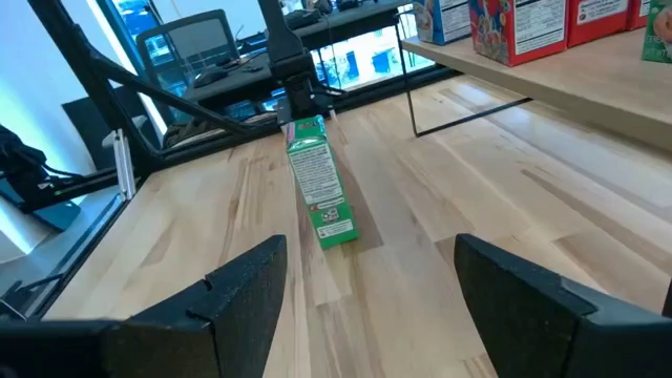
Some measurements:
Seen in this image, does the red box @ <599, 16> lie right or left of the gripper? Answer in JSON.
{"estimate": "right"}
Relative to the green cereal box @ <309, 150>, is the gripper on the left side? Answer in JSON.
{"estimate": false}
To get the red box @ <599, 16> onto the green cereal box @ <309, 150>, is the required image direction down or up? Answer in JSON.
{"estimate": "down"}
